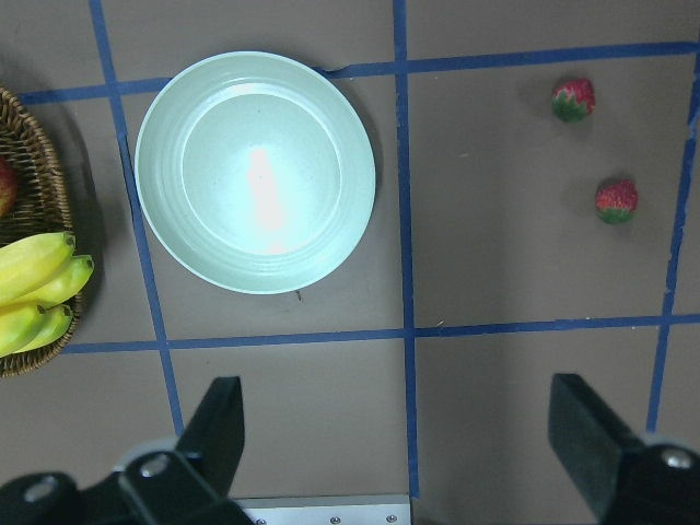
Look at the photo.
Before grasping the small red strawberry seen at column 572, row 97, what lateral and vertical alignment move is needed? Use centimeters. Reply in plain English.
14.5 centimetres right and 11.2 centimetres up to line up with the small red strawberry seen at column 572, row 97.
Does the plate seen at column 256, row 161 appear on the right-hand side relative to the gripper?
No
In the gripper's frame of reference, is the plate up or down from the jaws' axis, and how much? Use centimeters. Tell me briefly.
Go 6.4 centimetres up.
